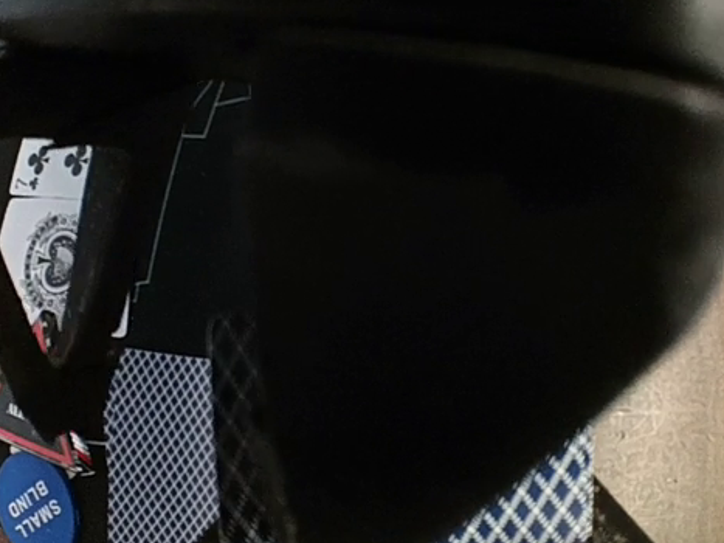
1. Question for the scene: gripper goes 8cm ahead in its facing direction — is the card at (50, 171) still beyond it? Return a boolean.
True
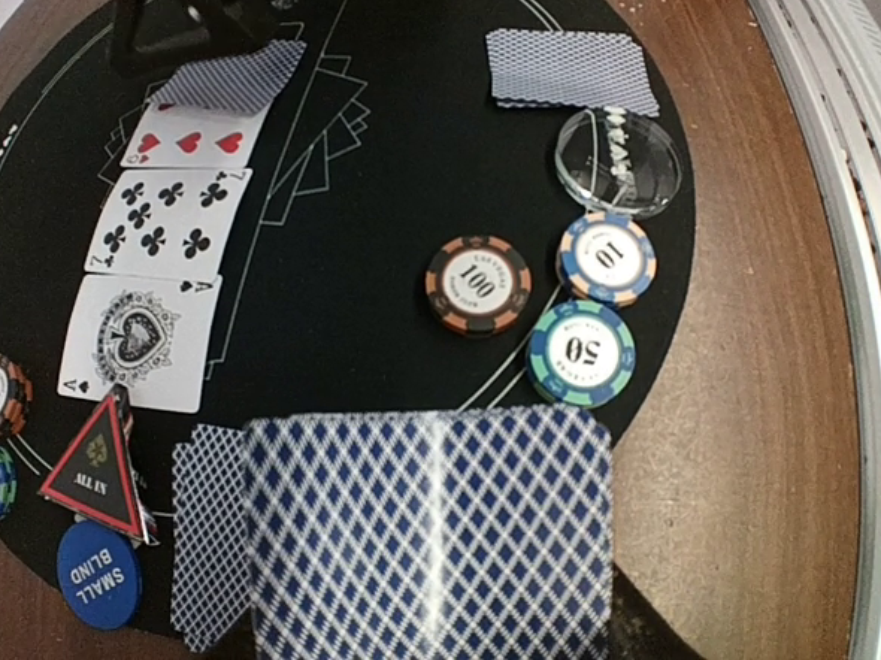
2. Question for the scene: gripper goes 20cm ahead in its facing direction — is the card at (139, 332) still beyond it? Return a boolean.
False
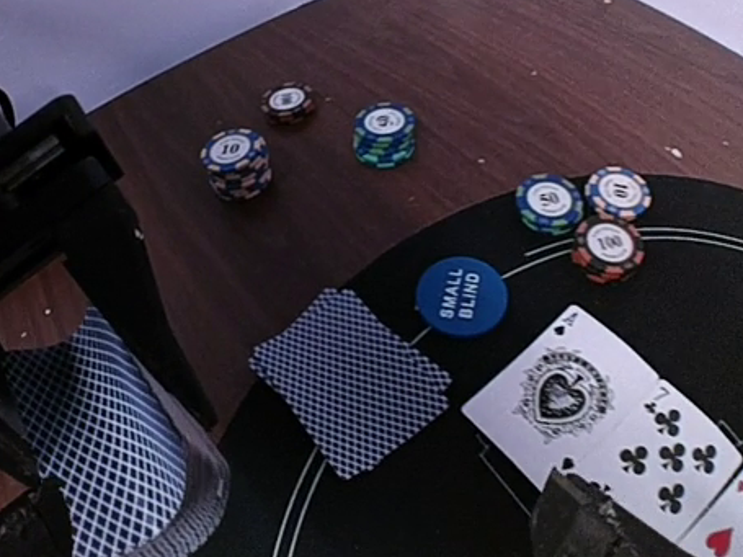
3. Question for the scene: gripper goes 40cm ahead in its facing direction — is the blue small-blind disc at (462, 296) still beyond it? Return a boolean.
False
